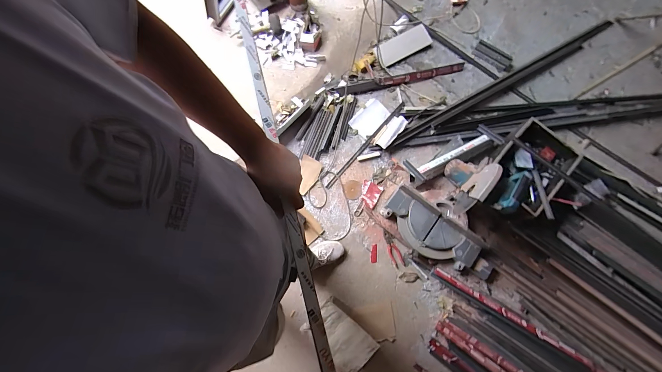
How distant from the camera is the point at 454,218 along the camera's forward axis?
131.0 centimetres

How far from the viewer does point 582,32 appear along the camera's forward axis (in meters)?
1.720

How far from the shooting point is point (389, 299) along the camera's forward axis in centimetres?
134.3

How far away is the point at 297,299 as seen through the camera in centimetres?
133.1

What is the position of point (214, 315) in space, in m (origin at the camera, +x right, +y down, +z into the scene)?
(-0.101, 0.112, 0.241)

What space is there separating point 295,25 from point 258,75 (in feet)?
4.296

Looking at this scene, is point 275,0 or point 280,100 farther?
point 275,0

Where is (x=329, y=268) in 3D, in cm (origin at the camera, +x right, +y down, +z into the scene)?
(-0.7, 41.0, 137.8)

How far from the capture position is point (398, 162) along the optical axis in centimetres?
150.0

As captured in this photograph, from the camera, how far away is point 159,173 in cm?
18.6

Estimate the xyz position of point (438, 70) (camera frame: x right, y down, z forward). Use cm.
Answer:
(63.3, -68.1, 164.2)

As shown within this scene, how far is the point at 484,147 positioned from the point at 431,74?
0.521 meters

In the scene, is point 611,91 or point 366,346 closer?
point 366,346

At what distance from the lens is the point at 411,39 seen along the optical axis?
168.4 cm

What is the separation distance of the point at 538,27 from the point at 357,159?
57.31 inches

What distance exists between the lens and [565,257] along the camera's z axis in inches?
53.43

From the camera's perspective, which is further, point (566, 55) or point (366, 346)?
point (566, 55)

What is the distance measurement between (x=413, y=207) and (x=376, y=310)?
525mm

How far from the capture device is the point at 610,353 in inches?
49.65

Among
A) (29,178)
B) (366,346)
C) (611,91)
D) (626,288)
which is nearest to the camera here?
(29,178)

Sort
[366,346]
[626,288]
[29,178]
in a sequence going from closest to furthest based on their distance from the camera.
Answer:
[29,178]
[366,346]
[626,288]

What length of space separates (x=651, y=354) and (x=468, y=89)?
1.486 m

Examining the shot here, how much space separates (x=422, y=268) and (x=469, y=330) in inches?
12.96
